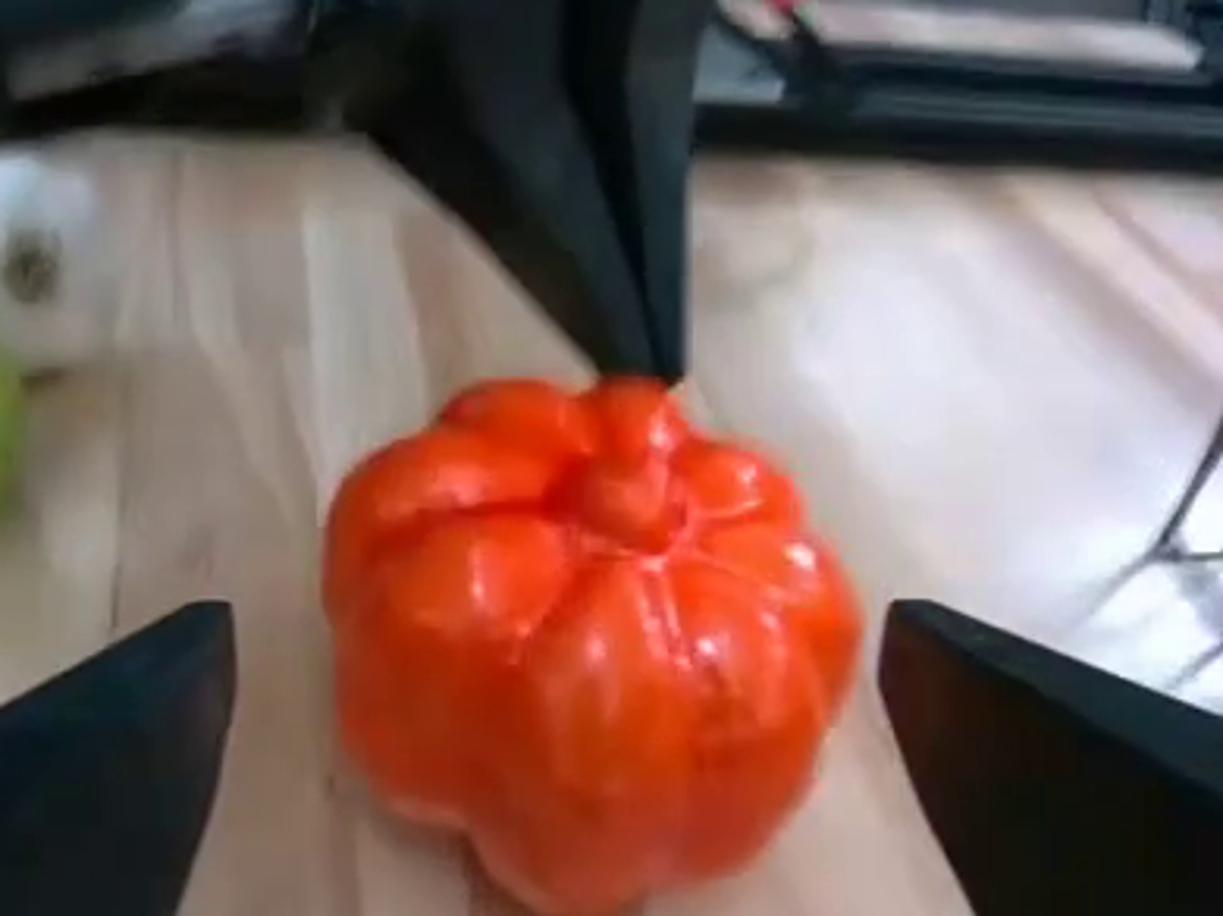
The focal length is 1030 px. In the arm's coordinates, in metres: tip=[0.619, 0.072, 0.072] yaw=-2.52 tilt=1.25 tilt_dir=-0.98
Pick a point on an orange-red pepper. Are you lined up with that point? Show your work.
Orange-red pepper: at (584, 632)
Going straight down, the gripper lands at: (549, 804)
Error right in the picture ≈ 0.002 m
Error up in the picture ≈ 0.015 m
Picture right, in the arm's axes = (cos(yaw), sin(yaw)) = (cos(-2.52), sin(-2.52)) = (-0.813, -0.582)
Picture up, in the arm's axes = (-sin(yaw), cos(yaw)) = (0.582, -0.813)
Move = error right × picture right + error up × picture up = 0.002 × (-0.813, -0.582) + 0.015 × (0.582, -0.813) = (0.007, -0.013) m
Goal = tip + move = (0.619, 0.072) + (0.007, -0.013) = (0.626, 0.059) m
Length of the move = √(0.007² + (-0.013)²) = 0.015 m
Lined up (within 0.02 m)? 0.015 < 0.02, so yes
